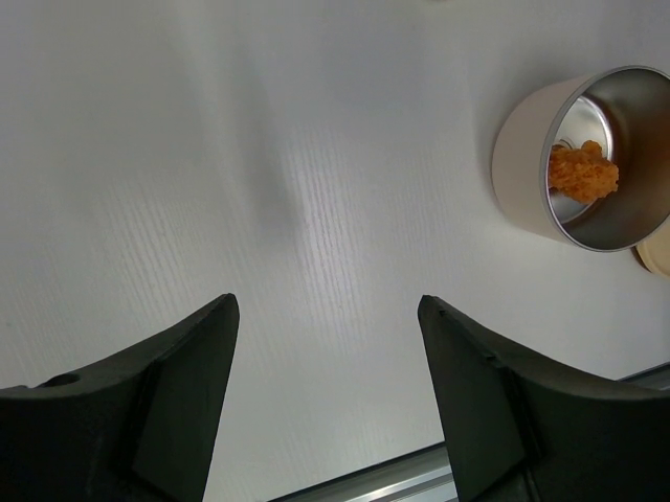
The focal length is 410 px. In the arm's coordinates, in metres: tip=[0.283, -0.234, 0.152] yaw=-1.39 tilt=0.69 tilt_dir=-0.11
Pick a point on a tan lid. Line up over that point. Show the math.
Tan lid: at (652, 258)
Going straight down, the gripper lands at: (285, 241)
Offset right in the picture: about 0.309 m
Offset up in the picture: about -0.021 m
Picture right, in the arm's axes = (cos(yaw), sin(yaw)) = (cos(-1.39), sin(-1.39)) = (0.180, -0.984)
Picture up, in the arm's axes = (-sin(yaw), cos(yaw)) = (0.984, 0.180)
Move = offset right * picture right + offset up * picture up = 0.309 * (0.180, -0.984) + (-0.021) * (0.984, 0.180) = (0.035, -0.308) m
Goal = tip + move = (0.283, -0.234) + (0.035, -0.308) = (0.318, -0.542) m
Distance to move = sqrt(0.035^2 + (-0.308)^2) = 0.310 m
Lined up already (within 0.02 m)? 0.310 >= 0.02, so no
